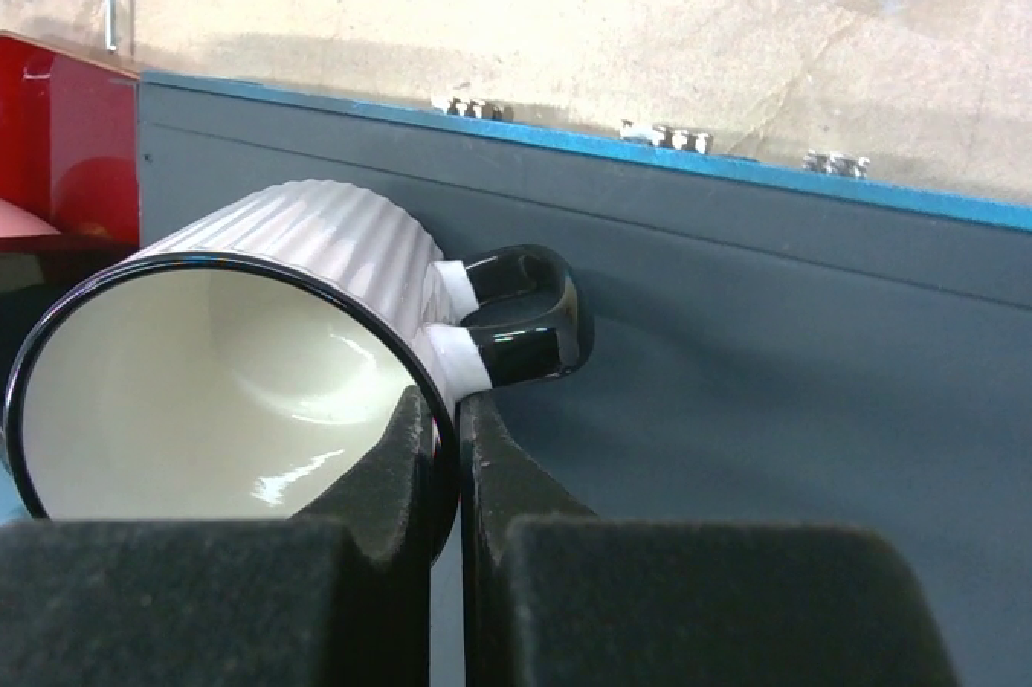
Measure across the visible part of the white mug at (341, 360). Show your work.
Actual size ≈ 10.2 cm
Opposite edges: (28, 337), (553, 377)
Size in the image = √((553 - 28)² + (377 - 337)²) = 527 px
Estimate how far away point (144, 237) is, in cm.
29.0
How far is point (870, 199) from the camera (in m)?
0.150
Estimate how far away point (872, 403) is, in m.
0.159
